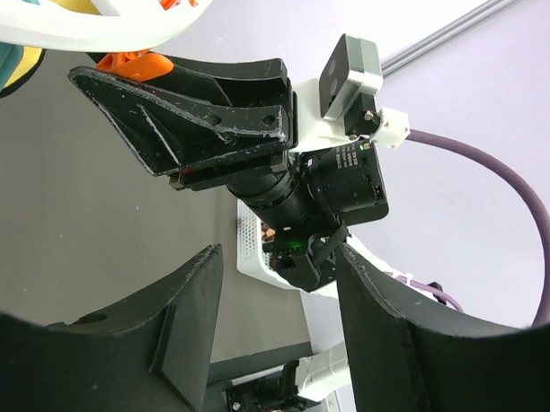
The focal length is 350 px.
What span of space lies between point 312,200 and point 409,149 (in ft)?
2.41

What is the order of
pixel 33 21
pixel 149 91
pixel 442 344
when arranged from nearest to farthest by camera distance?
pixel 442 344
pixel 33 21
pixel 149 91

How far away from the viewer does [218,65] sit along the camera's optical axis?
9.22 inches

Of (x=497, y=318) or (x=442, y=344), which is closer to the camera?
(x=442, y=344)

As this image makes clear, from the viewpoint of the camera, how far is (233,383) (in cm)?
70.1

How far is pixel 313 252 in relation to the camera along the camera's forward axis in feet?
1.06

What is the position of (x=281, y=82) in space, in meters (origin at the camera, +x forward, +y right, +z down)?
(0.232, 0.004, -0.082)

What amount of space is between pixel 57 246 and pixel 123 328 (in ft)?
1.79

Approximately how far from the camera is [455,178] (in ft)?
2.88

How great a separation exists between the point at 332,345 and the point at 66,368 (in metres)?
0.96

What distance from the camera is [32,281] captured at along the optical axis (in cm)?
48.5

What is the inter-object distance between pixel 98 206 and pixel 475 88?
92.6 centimetres

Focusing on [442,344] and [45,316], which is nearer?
[442,344]

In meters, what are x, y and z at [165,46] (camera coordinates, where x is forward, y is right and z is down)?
(0.846, -0.265, -0.388)

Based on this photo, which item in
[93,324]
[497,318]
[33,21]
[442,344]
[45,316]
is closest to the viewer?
[442,344]

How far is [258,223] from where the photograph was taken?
0.81m

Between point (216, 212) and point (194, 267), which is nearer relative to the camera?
point (194, 267)

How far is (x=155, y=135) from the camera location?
22.9cm

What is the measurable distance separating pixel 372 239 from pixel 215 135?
31.94 inches

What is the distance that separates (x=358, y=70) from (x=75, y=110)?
61.2 cm

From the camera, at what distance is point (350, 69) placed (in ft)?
0.65

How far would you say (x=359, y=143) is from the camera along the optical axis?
276 mm

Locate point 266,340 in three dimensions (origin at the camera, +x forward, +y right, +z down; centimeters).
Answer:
(82.0, -2.0, 31.5)
